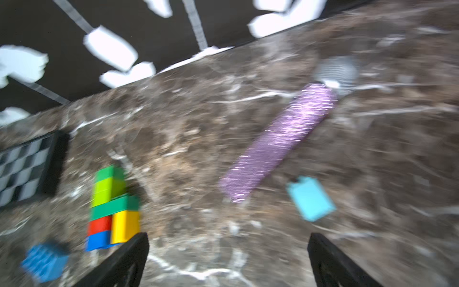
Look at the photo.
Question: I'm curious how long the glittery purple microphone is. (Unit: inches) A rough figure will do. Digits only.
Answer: 7

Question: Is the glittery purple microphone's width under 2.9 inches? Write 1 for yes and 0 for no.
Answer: 1

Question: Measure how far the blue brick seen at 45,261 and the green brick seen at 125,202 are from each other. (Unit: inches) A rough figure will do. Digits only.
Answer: 7

